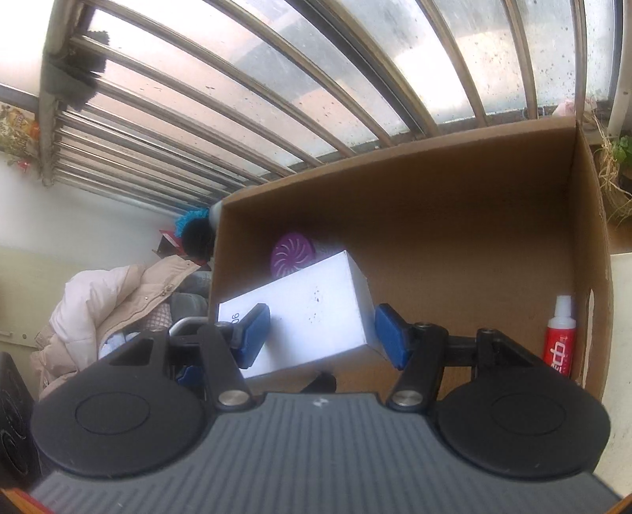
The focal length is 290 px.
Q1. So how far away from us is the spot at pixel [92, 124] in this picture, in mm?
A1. 700 mm.

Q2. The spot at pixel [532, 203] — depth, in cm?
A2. It's about 24.3 cm away.

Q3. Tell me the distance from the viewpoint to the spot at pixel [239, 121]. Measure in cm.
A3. 68.9 cm or so.

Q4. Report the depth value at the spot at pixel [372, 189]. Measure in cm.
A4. It's about 28.7 cm away.

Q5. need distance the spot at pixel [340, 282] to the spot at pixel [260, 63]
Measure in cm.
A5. They're about 53.7 cm apart.

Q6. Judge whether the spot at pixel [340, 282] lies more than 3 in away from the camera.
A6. yes

